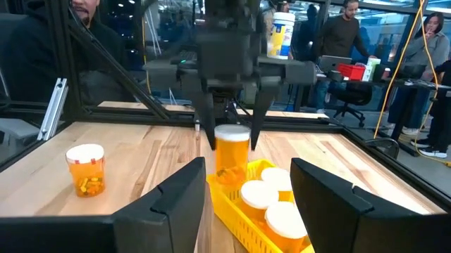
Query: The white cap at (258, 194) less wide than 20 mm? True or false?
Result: false
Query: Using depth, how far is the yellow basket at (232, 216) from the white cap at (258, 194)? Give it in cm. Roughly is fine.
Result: 4 cm
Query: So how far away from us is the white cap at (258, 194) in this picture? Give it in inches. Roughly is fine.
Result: 11 in
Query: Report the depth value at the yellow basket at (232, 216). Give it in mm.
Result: 270 mm
